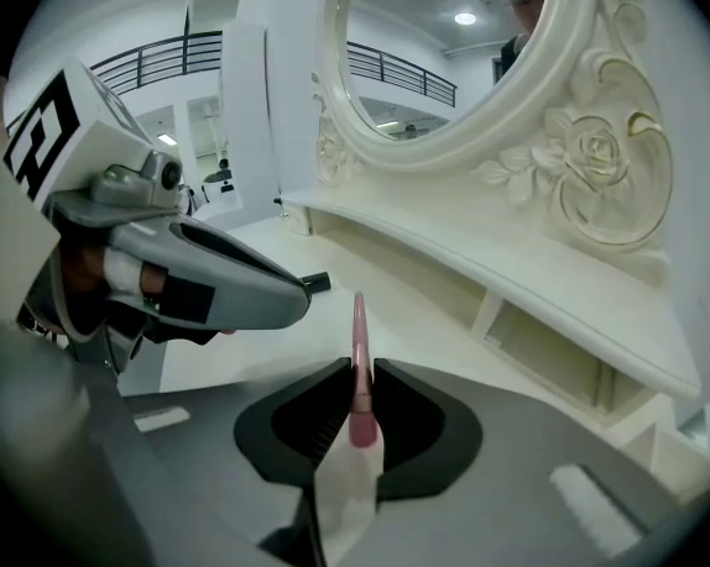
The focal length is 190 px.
What's the range from the camera to the spot at 380,346? A rough figure will do. 177 millimeters.
What's the range from the camera to the spot at 354,227? A rough figure will do. 447 millimeters.
What's the range from the camera to the spot at 414,283? A rough figure will do. 250 millimeters.
